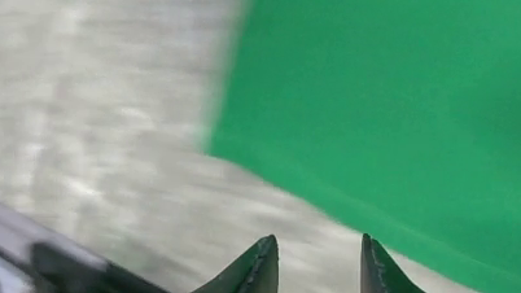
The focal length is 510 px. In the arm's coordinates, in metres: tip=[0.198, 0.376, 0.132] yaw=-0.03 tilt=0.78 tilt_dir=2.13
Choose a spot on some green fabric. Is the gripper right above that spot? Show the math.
Green fabric: pixel (487, 71)
Where the gripper would land: (445, 173)
Offset right in the image: about 0.018 m
Offset up in the image: about 0.049 m
Image right, in the arm's axes = (cos(yaw), sin(yaw)) = (cos(-0.03), sin(-0.03)) = (1.000, -0.030)
Image up, in the arm's axes = (-sin(yaw), cos(yaw)) = (0.030, 1.000)
Move = offset right * image right + offset up * image up = 0.018 * (1.000, -0.030) + 0.049 * (0.030, 1.000) = (0.019, 0.048) m
Goal = tip + move = (0.198, 0.376) + (0.019, 0.048) = (0.217, 0.424) m
Length of the move = sqrt(0.019^2 + 0.048^2) = 0.052 m
Lined up (within 0.02 m)? 0.052 >= 0.02, so no
